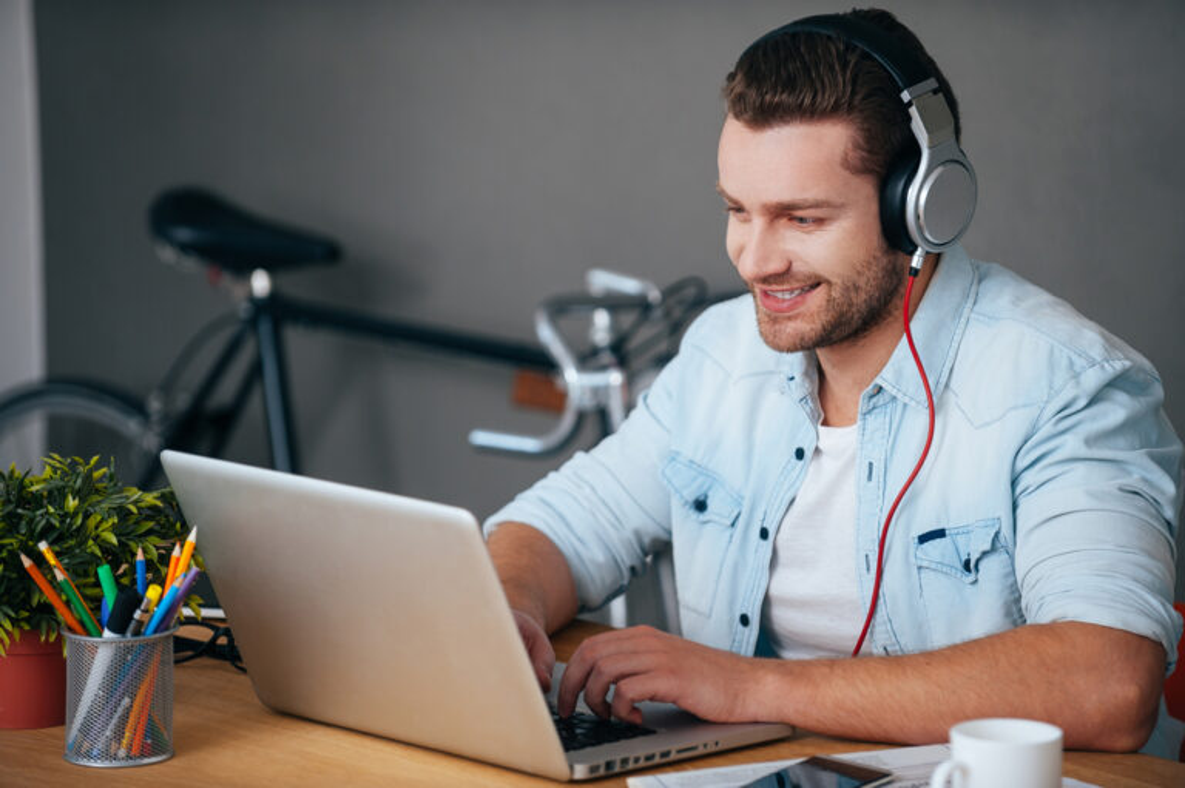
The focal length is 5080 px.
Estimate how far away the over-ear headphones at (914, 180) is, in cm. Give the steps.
Opposite edges: (817, 15), (955, 245)
True size ≈ 21.8 cm
Apparent size = √((955 − 817)² + (245 − 15)²) = 268 px
Depth = focal length × true size ÷ apparent size = 5080 × 21.8 ÷ 268 = 413.2 cm
